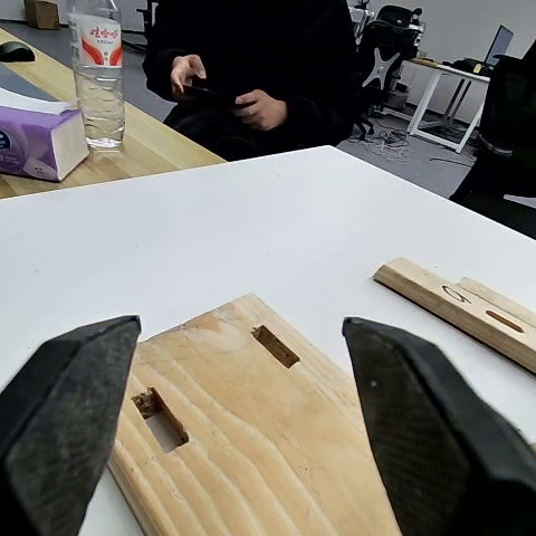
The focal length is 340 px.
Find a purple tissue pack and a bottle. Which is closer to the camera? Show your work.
Purple tissue pack: at (11, 139), depth ≈ 37.2 cm
Bottle: at (97, 67), depth ≈ 43.6 cm
Comparison: 37.2 < 43.6
Answer: purple tissue pack
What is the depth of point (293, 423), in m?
0.18
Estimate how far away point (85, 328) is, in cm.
7.8
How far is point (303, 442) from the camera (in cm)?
17.7
